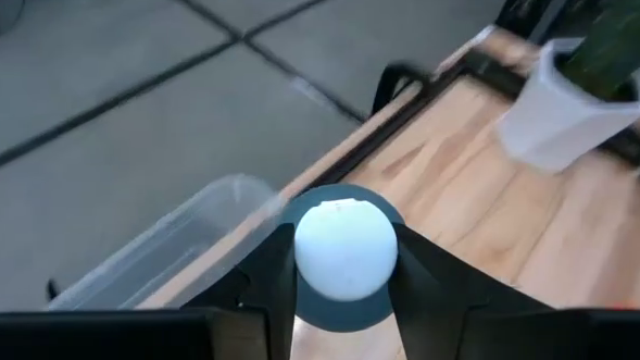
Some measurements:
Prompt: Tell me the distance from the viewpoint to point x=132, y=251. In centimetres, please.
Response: 25.8cm.

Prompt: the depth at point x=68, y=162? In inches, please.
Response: 60.6in.

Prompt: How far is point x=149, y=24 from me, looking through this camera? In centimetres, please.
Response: 221.9cm.

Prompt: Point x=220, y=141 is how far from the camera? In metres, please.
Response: 1.676m.

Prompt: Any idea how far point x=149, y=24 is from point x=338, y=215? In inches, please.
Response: 102.2in.

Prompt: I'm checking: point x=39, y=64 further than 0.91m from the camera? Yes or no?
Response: Yes.

